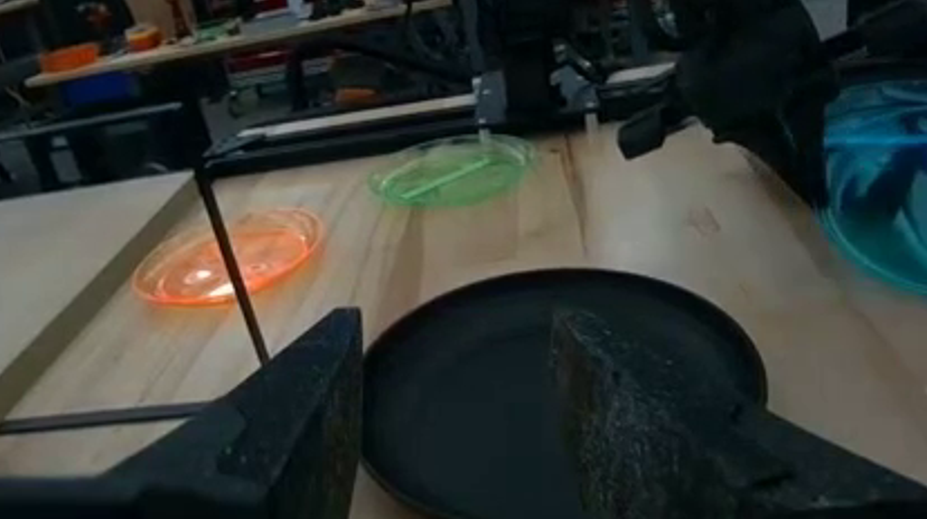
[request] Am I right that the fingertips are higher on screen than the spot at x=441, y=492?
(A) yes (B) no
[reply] A
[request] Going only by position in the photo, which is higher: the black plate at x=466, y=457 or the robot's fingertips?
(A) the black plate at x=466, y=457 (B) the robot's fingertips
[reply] B
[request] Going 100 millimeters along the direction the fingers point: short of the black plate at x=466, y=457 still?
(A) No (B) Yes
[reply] B
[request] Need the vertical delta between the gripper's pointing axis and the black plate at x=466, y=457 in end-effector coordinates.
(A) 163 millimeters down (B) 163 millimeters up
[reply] A
